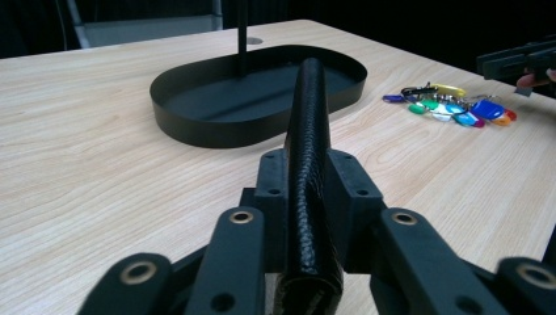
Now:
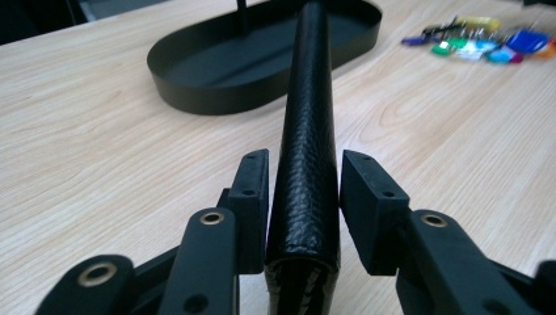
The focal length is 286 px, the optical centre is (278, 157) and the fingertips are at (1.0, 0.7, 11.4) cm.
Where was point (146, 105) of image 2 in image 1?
[142, 132]
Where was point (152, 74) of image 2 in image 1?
[153, 102]
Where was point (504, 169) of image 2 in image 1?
[472, 218]
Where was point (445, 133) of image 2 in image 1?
[421, 182]
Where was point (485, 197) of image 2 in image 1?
[457, 243]
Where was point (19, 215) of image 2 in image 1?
[0, 232]
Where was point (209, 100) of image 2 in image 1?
[205, 133]
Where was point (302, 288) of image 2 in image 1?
[302, 311]
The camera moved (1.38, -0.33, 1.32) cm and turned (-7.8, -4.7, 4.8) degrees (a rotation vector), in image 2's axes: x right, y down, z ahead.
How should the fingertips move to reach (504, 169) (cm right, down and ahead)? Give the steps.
Match in image 1: (472, 218)
Lens distortion: small
Without the rotation = (472, 218) rotated by (7.8, 4.7, -4.8) degrees = (508, 163)
Parallax in y = 163 - 169 = -6 px, too small to triangulate
Depth by eye ≈ 20.8 cm
Right of the camera ≈ 16.7 cm
Down from the camera ≈ 0.9 cm
From the fingertips = (right, down, depth) - fingertips = (16.7, 0.9, 20.8) - (1.0, 0.7, 11.4) = (15.7, 0.2, 9.4) cm
Is that point where the fingertips would close? no
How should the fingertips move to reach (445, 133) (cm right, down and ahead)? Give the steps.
Match in image 1: (421, 182)
Lens distortion: small
Without the rotation = (421, 182) rotated by (7.8, 4.7, -4.8) degrees = (452, 130)
Parallax in x = 452 - 445 = 7 px, too small to triangulate
Depth by eye ≈ 23.8 cm
Right of the camera = (x - centre x) · depth / focal length = (445 - 278) · 23.8 / 286 = 13.9 cm
Down from the camera = (y - centre y) · depth / focal length = (133 - 157) · 23.8 / 286 = -2.0 cm
From the fingertips = (right, down, depth) - fingertips = (13.9, -2.0, 23.8) - (1.0, 0.7, 11.4) = (12.9, -2.7, 12.4) cm
Is that point where the fingertips would close? no
